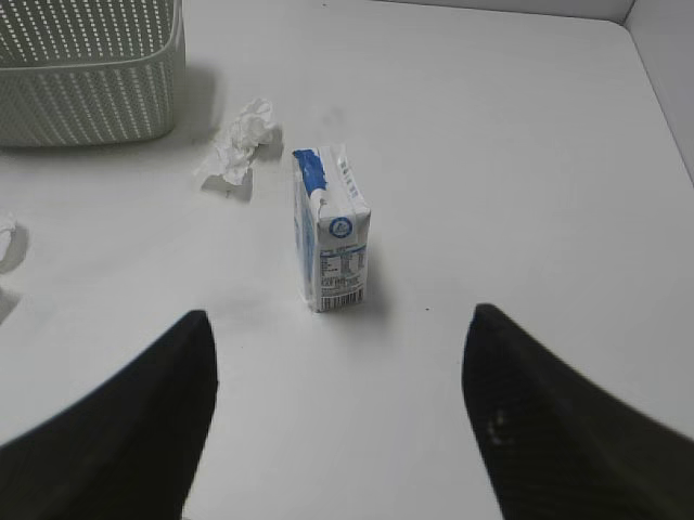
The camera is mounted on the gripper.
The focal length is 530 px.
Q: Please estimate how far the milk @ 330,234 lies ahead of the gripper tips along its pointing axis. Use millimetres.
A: 191 mm
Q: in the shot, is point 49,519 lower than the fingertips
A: yes
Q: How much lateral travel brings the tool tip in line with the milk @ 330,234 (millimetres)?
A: 5 mm to the left
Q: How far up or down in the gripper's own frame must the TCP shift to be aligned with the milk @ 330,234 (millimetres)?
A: 55 mm down
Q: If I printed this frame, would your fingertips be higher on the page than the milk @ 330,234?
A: no
